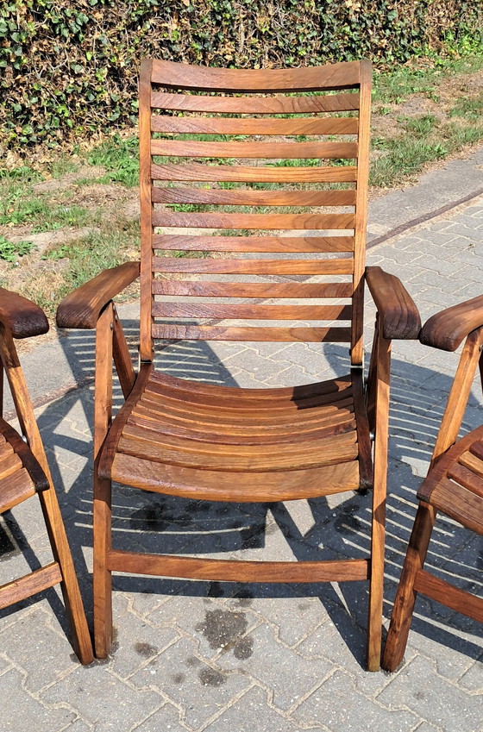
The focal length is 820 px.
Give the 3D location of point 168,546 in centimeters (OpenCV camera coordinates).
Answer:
(-25, 62, 284)

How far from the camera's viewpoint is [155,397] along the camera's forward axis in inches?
104

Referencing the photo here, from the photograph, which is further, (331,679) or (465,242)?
(465,242)

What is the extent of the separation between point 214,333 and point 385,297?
78 cm

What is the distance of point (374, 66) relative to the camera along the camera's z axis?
9.23m

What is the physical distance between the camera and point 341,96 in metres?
2.81

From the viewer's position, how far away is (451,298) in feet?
15.0

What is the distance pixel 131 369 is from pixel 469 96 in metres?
6.93

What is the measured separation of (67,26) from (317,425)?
497 cm

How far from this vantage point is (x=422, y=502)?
87.6 inches

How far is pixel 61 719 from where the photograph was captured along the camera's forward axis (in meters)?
2.21

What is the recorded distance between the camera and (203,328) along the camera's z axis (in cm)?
292

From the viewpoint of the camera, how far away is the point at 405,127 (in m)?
7.48

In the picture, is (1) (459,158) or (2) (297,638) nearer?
(2) (297,638)

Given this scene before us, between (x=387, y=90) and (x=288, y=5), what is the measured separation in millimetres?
1439

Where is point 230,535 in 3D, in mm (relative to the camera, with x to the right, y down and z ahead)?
(-38, 598, 2891)

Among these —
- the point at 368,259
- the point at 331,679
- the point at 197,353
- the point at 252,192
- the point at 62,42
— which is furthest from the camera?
the point at 62,42

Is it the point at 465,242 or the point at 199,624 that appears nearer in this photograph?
the point at 199,624

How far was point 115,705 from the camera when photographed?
2.25 meters

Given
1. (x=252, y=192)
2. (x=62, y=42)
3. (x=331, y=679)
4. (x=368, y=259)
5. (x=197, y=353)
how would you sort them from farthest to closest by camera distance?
(x=62, y=42) > (x=368, y=259) > (x=197, y=353) > (x=252, y=192) > (x=331, y=679)

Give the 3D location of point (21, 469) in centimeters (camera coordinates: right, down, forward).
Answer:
(-58, 27, 216)

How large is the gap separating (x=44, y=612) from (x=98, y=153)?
15.9ft

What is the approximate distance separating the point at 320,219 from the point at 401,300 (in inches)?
29.1
